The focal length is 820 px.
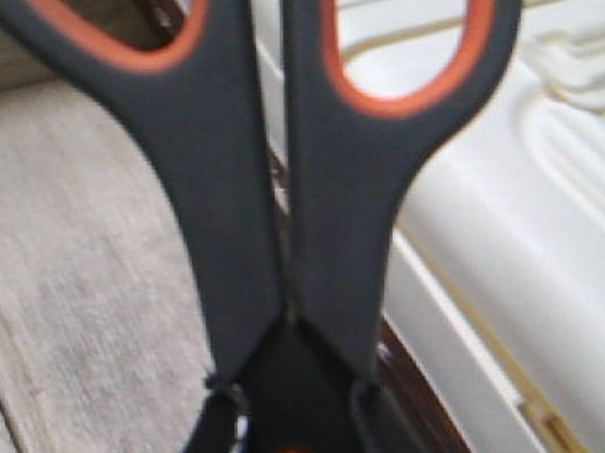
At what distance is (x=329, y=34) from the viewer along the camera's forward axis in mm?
92

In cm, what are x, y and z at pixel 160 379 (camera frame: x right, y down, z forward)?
(-5.3, 5.7, 30.7)

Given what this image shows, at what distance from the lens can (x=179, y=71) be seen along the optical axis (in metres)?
0.09

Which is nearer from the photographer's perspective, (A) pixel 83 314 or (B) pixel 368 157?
(B) pixel 368 157

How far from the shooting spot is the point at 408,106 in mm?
95

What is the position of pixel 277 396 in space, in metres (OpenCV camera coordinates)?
(-0.003, 0.020, 0.097)

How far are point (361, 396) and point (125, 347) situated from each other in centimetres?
23.0

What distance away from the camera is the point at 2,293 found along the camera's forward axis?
1.037ft

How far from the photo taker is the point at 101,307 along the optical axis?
0.32 meters

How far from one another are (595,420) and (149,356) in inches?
6.95

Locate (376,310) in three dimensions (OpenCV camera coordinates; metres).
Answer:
(0.009, 0.010, 0.097)

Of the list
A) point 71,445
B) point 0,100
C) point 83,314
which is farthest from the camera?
point 0,100

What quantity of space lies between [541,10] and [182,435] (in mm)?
189

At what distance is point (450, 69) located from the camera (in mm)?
98

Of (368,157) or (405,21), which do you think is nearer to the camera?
(368,157)

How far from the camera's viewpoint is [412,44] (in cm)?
24.6

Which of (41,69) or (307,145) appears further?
(41,69)

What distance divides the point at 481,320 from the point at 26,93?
0.837 ft

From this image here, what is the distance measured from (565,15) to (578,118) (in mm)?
46

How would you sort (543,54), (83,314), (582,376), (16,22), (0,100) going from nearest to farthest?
(16,22) < (582,376) < (543,54) < (83,314) < (0,100)

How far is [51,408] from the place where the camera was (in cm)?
29.2

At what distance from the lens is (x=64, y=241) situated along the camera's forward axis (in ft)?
1.10
